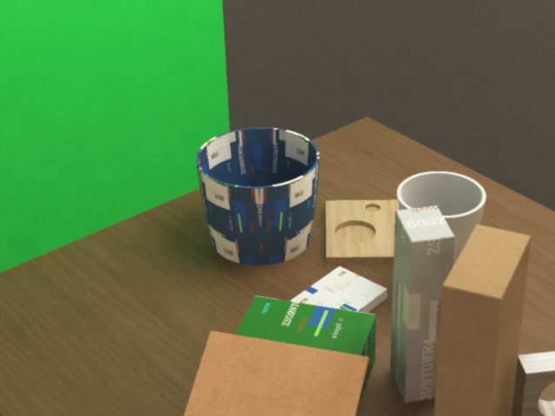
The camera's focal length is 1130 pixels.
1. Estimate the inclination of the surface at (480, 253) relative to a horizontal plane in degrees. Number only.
0
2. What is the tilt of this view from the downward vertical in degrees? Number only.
58
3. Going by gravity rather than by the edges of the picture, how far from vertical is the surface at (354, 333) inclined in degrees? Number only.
90
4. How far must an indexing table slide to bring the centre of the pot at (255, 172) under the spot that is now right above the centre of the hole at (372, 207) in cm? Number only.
12.4
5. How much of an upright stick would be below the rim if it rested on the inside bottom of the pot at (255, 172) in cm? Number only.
9.0
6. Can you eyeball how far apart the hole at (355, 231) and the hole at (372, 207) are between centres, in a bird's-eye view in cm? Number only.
5.0
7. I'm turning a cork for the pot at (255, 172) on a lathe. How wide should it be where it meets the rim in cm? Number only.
11.7
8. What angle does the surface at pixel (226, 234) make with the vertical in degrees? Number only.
7
